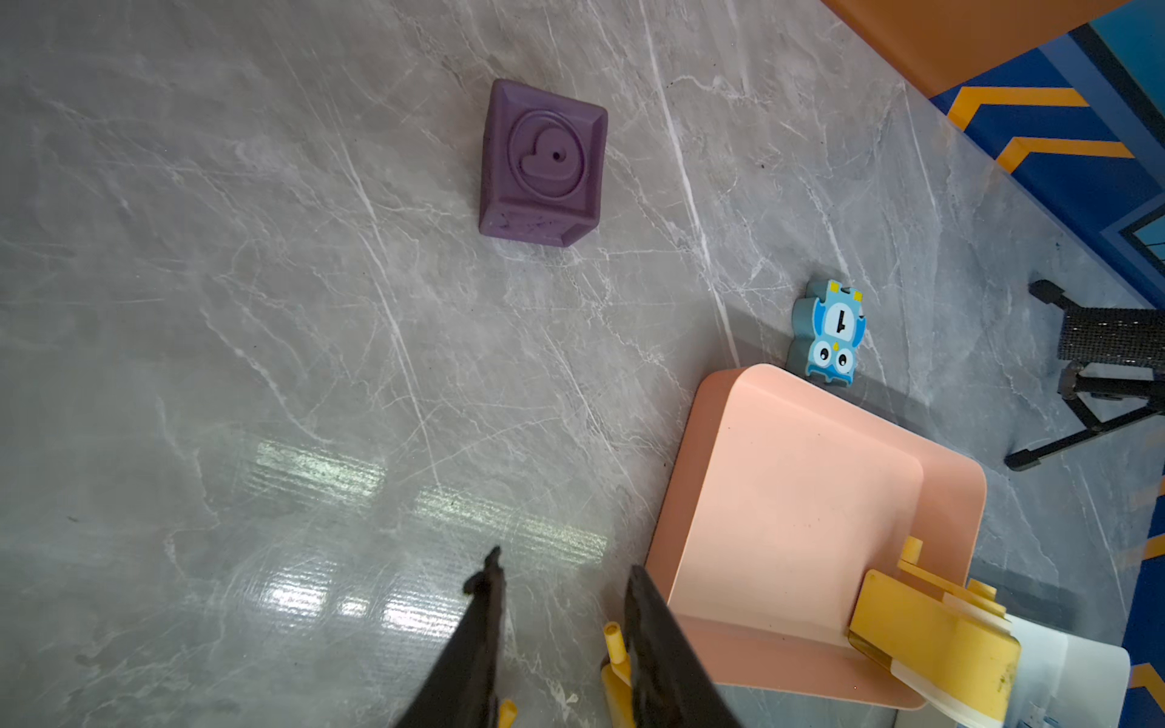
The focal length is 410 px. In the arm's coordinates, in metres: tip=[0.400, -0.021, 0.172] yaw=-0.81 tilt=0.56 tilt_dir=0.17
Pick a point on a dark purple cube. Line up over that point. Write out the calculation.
Dark purple cube: at (543, 147)
Where the gripper would land: (484, 446)
Offset right in the picture ≈ 0.022 m
Offset up in the picture ≈ 0.143 m
Picture right, in the arm's axes = (cos(yaw), sin(yaw)) = (cos(-0.81), sin(-0.81)) = (0.689, -0.724)
Picture up, in the arm's axes = (-sin(yaw), cos(yaw)) = (0.724, 0.689)
Move = offset right × picture right + offset up × picture up = 0.022 × (0.689, -0.724) + 0.143 × (0.724, 0.689) = (0.119, 0.083) m
New position = tip + move = (0.400, -0.021) + (0.119, 0.083) = (0.519, 0.062) m
Length of the move = √(0.119² + 0.083²) = 0.145 m
Lined up before moving (within 0.02 m)? 0.145 ≥ 0.02, so no
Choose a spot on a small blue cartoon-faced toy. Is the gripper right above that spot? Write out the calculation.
Small blue cartoon-faced toy: at (827, 314)
Where the gripper would land: (484, 446)
Offset right in the picture ≈ 0.246 m
Offset up in the picture ≈ 0.077 m
Picture right, in the arm's axes = (cos(yaw), sin(yaw)) = (cos(-0.81), sin(-0.81)) = (0.689, -0.724)
Picture up, in the arm's axes = (-sin(yaw), cos(yaw)) = (0.724, 0.689)
Move = offset right × picture right + offset up × picture up = 0.246 × (0.689, -0.724) + 0.077 × (0.724, 0.689) = (0.225, -0.125) m
New position = tip + move = (0.400, -0.021) + (0.225, -0.125) = (0.625, -0.146) m
Length of the move = √(0.225² + (-0.125)²) = 0.257 m
Lined up (within 0.02 m)? 0.257 ≥ 0.02, so no
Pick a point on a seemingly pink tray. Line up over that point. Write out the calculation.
Seemingly pink tray: at (803, 489)
Where the gripper would land: (484, 446)
Offset right in the picture ≈ 0.245 m
Offset up in the picture ≈ -0.050 m
Picture right, in the arm's axes = (cos(yaw), sin(yaw)) = (cos(-0.81), sin(-0.81)) = (0.689, -0.724)
Picture up, in the arm's axes = (-sin(yaw), cos(yaw)) = (0.724, 0.689)
Move = offset right × picture right + offset up × picture up = 0.245 × (0.689, -0.724) + (-0.050) × (0.724, 0.689) = (0.133, -0.212) m
New position = tip + move = (0.400, -0.021) + (0.133, -0.212) = (0.533, -0.233) m
Length of the move = √(0.133² + (-0.212)²) = 0.250 m
Lined up before moving (within 0.02 m)? 0.250 ≥ 0.02, so no
